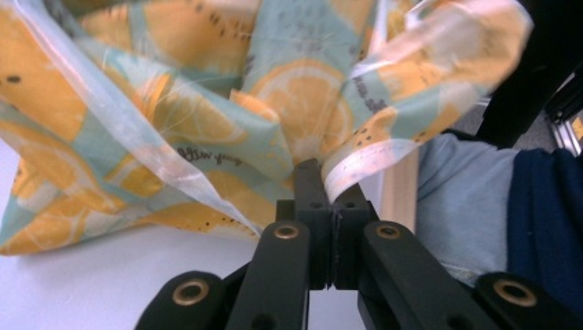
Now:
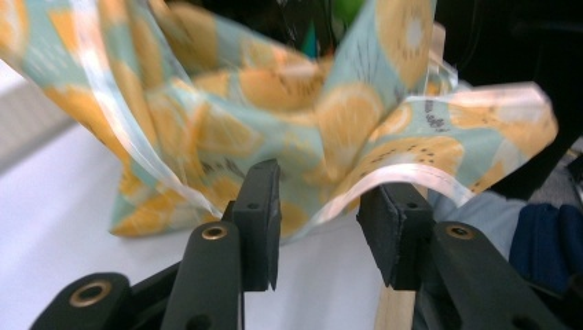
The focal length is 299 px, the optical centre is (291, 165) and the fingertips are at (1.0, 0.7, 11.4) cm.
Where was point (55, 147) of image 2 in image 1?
out of view
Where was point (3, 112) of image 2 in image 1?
out of view
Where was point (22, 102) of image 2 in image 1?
out of view
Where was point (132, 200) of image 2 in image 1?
[30, 204]
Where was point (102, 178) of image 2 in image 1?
out of view
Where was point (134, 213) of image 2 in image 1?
[30, 223]
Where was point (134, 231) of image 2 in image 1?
[33, 247]
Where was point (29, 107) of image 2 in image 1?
out of view
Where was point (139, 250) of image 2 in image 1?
[49, 272]
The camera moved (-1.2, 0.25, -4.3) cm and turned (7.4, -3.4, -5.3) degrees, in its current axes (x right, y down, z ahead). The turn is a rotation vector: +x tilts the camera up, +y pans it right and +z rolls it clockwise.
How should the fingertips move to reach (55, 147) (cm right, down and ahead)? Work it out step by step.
Match in image 1: out of view, so can't triangulate
Depth ~ 20.3 cm
Right of the camera ~ -16.2 cm
Down from the camera ~ -1.2 cm
Offset = (right, down, depth) - fingertips = (-16.2, -1.2, 20.3) - (1.0, 0.7, 11.4) = (-17.2, -1.9, 8.9) cm
If I closed now, would that point be between the fingertips? no
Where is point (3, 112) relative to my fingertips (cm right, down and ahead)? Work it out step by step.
Match in image 1: out of view, so can't triangulate
Depth ~ 18.1 cm
Right of the camera ~ -17.6 cm
Down from the camera ~ -3.2 cm
Offset = (right, down, depth) - fingertips = (-17.6, -3.2, 18.1) - (1.0, 0.7, 11.4) = (-18.6, -3.9, 6.7) cm
If I closed now, would that point be between the fingertips? no
